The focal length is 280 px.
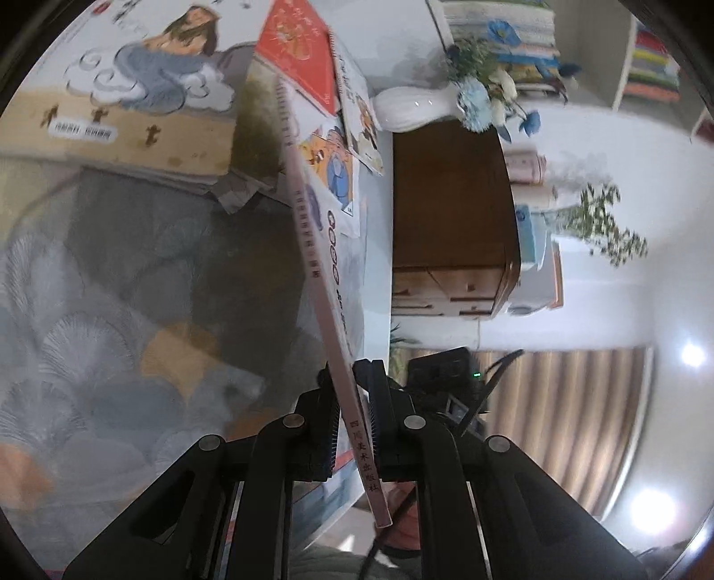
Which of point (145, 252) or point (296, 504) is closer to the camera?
point (145, 252)

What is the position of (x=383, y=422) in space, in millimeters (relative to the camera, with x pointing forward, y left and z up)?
(83, -10, -41)

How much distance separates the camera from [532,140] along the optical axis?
20.13 inches

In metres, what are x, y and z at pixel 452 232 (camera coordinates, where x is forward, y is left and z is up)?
(0.468, -0.181, 0.119)

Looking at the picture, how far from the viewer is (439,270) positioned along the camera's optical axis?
0.48 meters

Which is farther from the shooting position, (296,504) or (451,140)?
(451,140)

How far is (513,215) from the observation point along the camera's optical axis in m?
0.41

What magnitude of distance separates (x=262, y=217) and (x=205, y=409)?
0.463ft

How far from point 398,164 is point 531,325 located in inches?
56.52

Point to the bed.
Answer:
[98, 321]

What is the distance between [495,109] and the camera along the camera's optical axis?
13.74 inches

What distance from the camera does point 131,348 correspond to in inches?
4.14

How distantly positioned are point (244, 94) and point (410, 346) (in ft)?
5.95

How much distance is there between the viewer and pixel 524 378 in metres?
1.42

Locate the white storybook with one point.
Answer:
(333, 330)

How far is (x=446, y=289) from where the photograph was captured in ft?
2.20

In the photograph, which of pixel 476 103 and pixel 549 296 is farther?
pixel 549 296

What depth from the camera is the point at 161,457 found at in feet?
0.36

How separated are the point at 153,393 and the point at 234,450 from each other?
0.09 m
